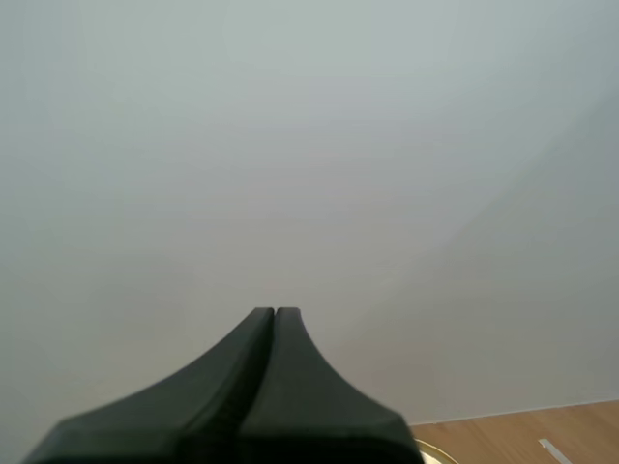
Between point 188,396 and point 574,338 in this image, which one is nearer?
point 188,396

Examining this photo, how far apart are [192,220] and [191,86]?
0.534ft

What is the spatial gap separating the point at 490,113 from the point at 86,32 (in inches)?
19.56

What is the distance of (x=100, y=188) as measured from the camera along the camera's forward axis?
461mm

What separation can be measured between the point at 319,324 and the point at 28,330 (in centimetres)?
37.3

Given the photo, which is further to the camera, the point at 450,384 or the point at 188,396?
the point at 450,384

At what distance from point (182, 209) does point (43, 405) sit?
32.0cm

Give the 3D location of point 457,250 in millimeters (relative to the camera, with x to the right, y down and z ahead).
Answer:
(191, 32, 501)

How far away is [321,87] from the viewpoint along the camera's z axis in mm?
459

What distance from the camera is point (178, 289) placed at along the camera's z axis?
0.485 metres

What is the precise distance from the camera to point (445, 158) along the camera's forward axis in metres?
0.482

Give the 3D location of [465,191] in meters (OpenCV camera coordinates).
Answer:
(0.197, -0.046, 0.490)

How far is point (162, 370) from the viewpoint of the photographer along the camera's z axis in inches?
19.52

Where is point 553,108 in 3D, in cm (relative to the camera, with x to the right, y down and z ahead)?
(30.9, -15.3, 48.2)

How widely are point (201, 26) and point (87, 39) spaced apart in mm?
132

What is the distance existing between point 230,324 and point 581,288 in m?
0.483

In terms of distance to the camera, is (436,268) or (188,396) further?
(436,268)

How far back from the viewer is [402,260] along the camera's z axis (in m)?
0.498

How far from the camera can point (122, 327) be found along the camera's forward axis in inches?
19.14

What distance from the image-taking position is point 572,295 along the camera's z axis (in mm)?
518

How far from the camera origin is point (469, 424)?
1.678ft
